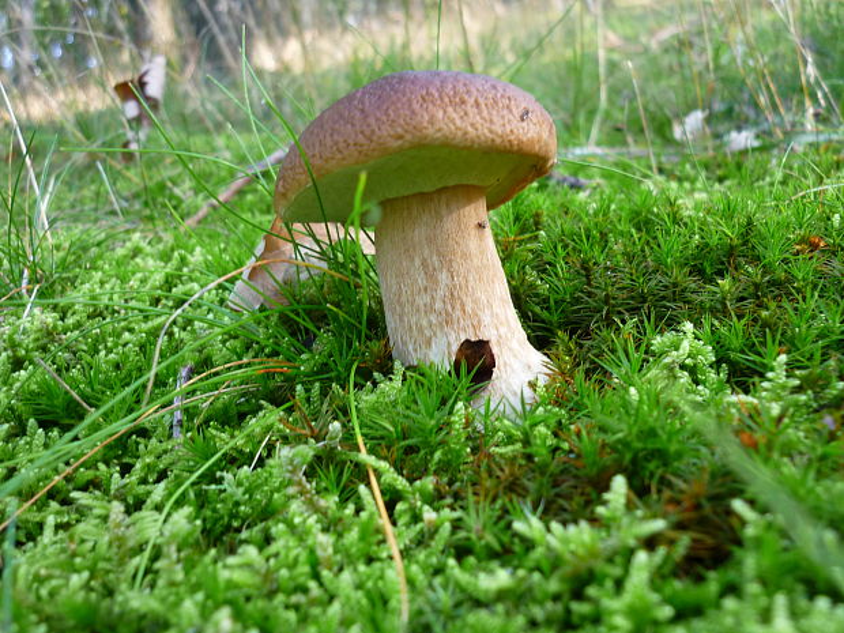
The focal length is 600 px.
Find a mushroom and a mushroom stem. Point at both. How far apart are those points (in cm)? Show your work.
Mushroom: pixel (430, 207), depth ≈ 21.5 cm
Mushroom stem: pixel (452, 289), depth ≈ 21.9 cm
Difference in the image plane ≈ 3.0 cm
Depth difference = 21.9 − 21.5 = 0.4 cm
Distance = √(difference in the image plane² + depth difference²) = √(3.0² + 0.4²) = 3.0 cm
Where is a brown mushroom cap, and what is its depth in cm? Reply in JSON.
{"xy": [417, 144], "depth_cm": 17.3}
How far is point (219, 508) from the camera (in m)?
0.171
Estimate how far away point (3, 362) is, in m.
0.245
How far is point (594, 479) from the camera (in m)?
0.160
